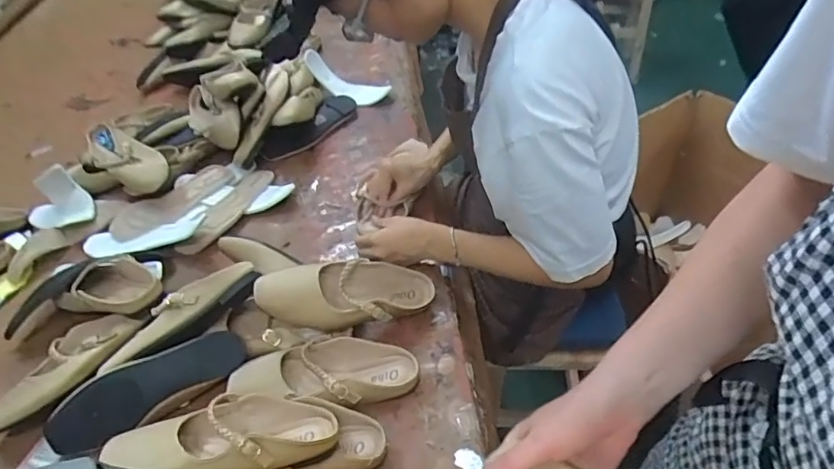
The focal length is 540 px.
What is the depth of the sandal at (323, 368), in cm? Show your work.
Edges: (246, 362), (418, 381)
Actual size ≈ 21.0 cm
Size in pixels = √((418 − 246)² + (381 − 362)²) = 173 px
Depth = focal length × actual size / size in pixels = 540 × 21.0 / 173 = 65.5 cm
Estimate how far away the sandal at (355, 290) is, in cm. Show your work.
Edges: (256, 304), (434, 285)
Actual size ≈ 22.8 cm
Size in pixels = √((434 − 256)² + (304 − 285)²) = 179 px
Depth = focal length × actual size / size in pixels = 540 × 22.8 / 179 = 68.8 cm
